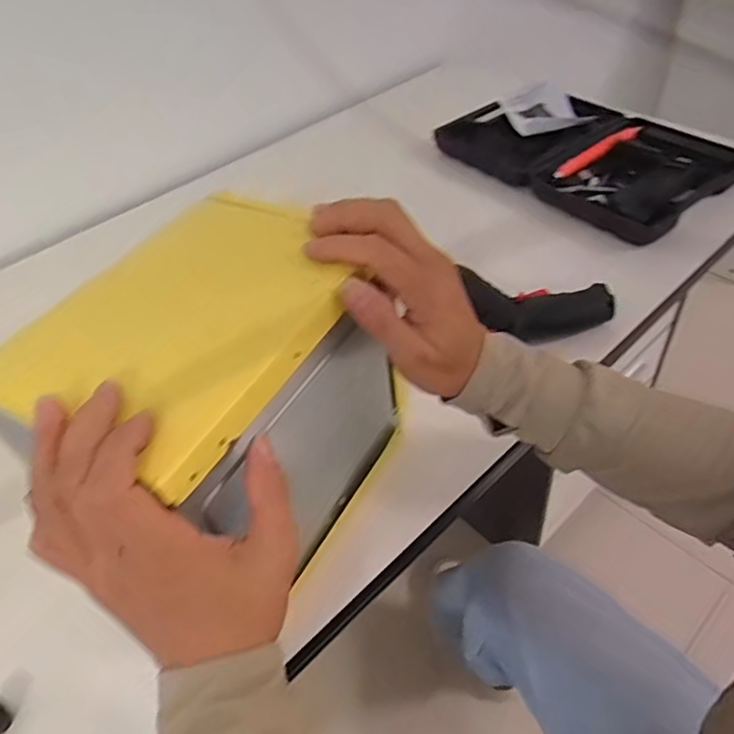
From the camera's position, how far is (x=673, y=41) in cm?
72.5

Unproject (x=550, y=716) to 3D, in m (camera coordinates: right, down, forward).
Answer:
(0.175, 0.330, 0.559)

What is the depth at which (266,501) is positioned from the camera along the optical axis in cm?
28.3

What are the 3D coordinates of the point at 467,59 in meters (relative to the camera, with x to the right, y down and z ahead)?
(0.195, -0.594, 1.099)

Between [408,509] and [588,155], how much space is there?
20.40 inches

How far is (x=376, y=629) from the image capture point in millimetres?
1089

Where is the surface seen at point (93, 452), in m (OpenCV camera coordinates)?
(-0.116, 0.036, 0.255)

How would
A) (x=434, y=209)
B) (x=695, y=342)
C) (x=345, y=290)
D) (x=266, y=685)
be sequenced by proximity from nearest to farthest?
(x=266, y=685) → (x=345, y=290) → (x=434, y=209) → (x=695, y=342)

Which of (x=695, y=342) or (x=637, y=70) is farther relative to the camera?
(x=695, y=342)

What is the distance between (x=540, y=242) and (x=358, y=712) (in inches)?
33.25

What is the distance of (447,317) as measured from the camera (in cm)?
33.9

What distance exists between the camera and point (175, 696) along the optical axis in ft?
0.89

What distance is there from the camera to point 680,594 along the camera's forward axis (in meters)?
1.00

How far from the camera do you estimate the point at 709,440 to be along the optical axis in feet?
1.18

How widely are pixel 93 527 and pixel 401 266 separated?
0.654ft

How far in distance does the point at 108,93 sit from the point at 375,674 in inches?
38.83

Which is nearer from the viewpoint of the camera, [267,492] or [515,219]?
[267,492]

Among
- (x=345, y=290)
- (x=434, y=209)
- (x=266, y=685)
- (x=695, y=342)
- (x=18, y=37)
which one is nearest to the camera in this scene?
(x=266, y=685)

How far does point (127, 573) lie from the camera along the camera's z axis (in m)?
0.26

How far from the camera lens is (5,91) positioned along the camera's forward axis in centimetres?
62.9

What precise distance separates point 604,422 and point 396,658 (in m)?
0.87

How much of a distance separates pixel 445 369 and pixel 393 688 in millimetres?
901

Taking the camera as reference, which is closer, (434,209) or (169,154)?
(169,154)
